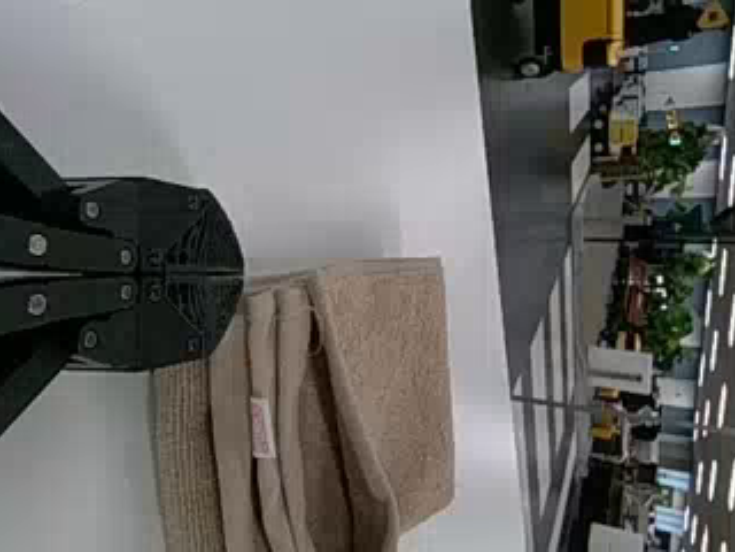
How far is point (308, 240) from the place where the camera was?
306 mm

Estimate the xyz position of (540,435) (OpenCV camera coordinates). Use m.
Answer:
(1.810, 1.666, 5.047)

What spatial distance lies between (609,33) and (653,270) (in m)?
9.256

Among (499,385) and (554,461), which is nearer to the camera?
(499,385)

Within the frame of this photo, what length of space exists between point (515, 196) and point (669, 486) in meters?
8.258

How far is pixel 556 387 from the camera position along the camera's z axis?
567.4 cm

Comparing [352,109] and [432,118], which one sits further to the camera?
[432,118]

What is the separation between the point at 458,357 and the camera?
523mm

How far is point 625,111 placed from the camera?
25.838 feet

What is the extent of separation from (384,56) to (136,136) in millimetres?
211

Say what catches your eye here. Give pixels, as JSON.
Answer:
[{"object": "towel", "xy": [393, 369]}]

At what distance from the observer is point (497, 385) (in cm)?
64.5

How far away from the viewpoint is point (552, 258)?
17.286 feet

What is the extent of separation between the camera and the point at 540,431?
5.039m

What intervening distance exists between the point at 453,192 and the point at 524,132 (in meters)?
4.057

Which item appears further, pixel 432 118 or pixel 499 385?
pixel 499 385

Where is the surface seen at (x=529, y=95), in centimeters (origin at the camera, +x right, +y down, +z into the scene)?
(141.3, -157.3, 421.5)

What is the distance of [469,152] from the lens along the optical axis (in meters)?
0.512
